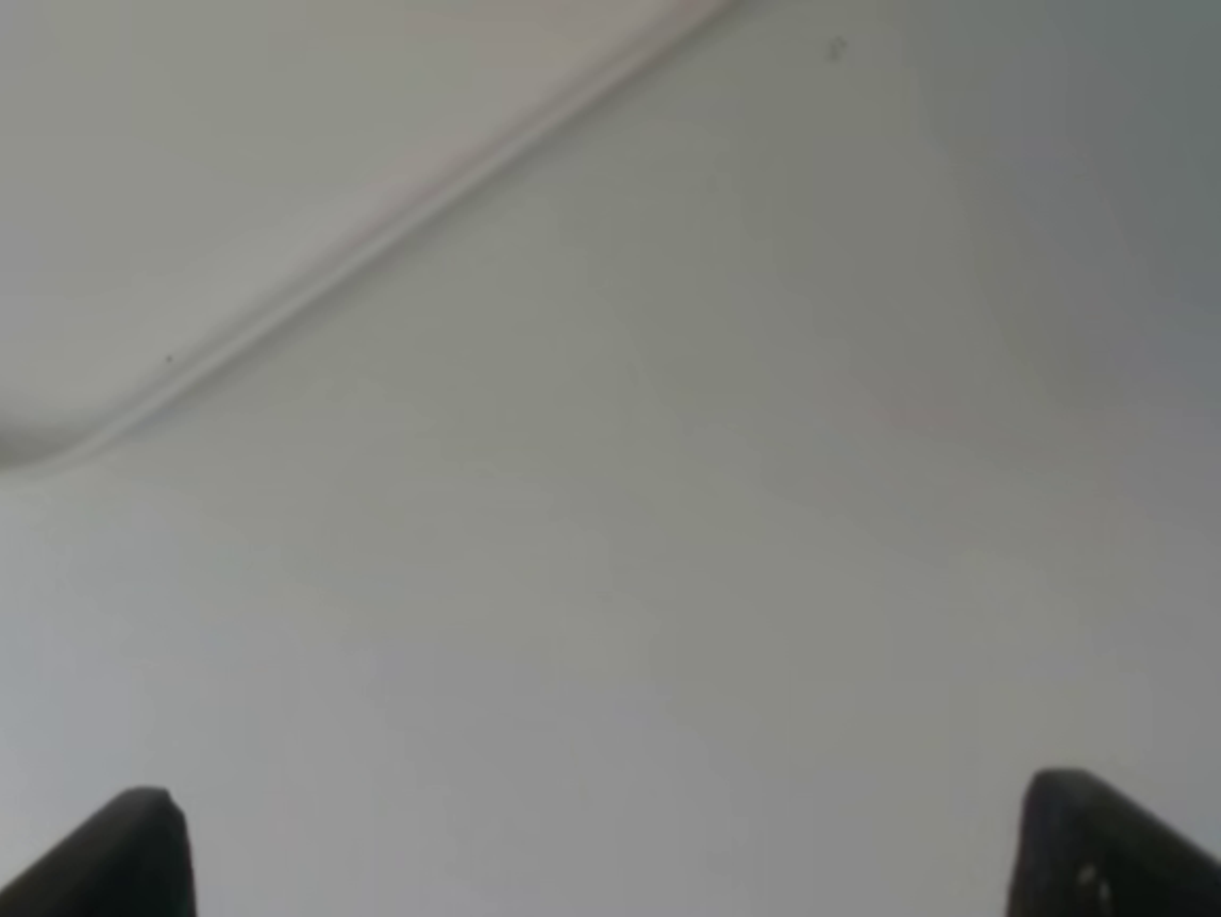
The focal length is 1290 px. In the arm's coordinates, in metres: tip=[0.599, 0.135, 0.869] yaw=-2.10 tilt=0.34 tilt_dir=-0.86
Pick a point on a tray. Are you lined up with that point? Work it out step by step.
Tray: at (111, 186)
Going straight down, the gripper lands at: (493, 617)
Offset right in the image ≈ -0.068 m
Offset up in the image ≈ 0.082 m
Image right, in the arm's axes = (cos(yaw), sin(yaw)) = (cos(-2.10), sin(-2.10)) = (-0.505, -0.863)
Image up, in the arm's axes = (-sin(yaw), cos(yaw)) = (0.863, -0.505)
Move = offset right * image right + offset up * image up = -0.068 * (-0.505, -0.863) + 0.082 * (0.863, -0.505) = (0.105, 0.017) m
New position = tip + move = (0.599, 0.135) + (0.105, 0.017) = (0.704, 0.152) m
Length of the move = sqrt(0.105^2 + 0.017^2) = 0.106 m
Lined up (within 0.02 m)? 0.106 >= 0.02, so no
